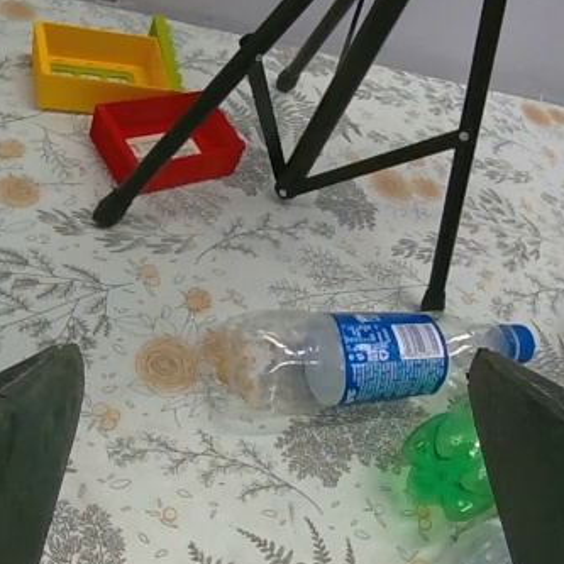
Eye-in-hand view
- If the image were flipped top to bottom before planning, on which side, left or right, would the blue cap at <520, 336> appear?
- right
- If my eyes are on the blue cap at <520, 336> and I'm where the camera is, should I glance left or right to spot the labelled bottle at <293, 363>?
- left
